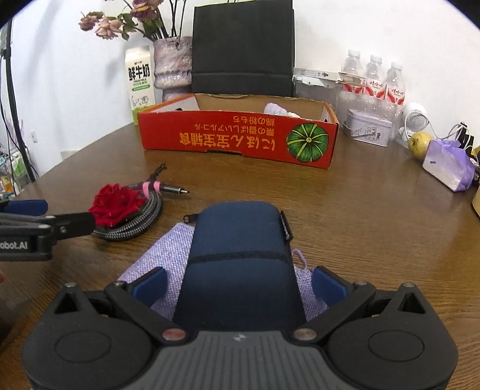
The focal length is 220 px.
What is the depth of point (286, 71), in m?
0.413
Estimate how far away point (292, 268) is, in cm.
12.7
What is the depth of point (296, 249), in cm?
18.0
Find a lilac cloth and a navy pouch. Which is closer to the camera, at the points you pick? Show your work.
Lilac cloth: pixel (169, 253), depth ≈ 17.1 cm
Navy pouch: pixel (239, 283), depth ≈ 11.3 cm
Comparison: 11.3 < 17.1
Answer: navy pouch
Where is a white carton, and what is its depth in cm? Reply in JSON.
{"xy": [139, 68], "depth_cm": 44.9}
